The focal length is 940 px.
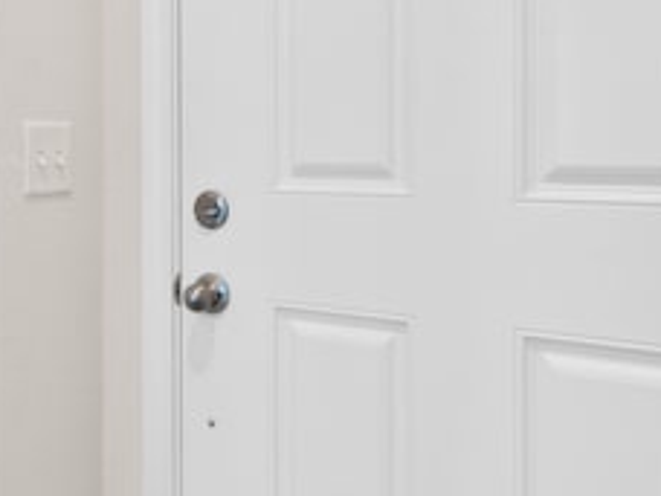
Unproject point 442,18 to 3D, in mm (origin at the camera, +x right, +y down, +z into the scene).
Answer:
(137, -296, 1257)

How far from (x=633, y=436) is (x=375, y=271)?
35 centimetres

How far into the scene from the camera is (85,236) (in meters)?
1.50

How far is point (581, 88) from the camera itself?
3.94 feet

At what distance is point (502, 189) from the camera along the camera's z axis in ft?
4.09

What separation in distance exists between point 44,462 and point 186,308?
328 mm

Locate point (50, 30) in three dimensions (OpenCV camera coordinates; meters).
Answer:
(-0.43, -0.33, 1.39)

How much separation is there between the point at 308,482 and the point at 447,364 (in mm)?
279

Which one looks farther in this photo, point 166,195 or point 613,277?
point 166,195

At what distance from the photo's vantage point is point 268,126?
1.38 metres

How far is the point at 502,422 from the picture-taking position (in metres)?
1.28

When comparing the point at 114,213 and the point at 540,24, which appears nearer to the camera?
the point at 540,24

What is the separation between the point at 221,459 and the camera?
1.48 metres

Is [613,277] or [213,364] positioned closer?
[613,277]

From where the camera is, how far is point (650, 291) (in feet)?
3.90

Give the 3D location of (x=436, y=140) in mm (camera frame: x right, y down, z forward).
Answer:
(128, -142, 1279)

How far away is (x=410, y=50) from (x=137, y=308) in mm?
596

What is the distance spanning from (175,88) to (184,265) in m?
0.28

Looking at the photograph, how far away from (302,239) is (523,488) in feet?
1.35

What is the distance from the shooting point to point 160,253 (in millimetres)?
1470

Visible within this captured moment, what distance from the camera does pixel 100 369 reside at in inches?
61.2
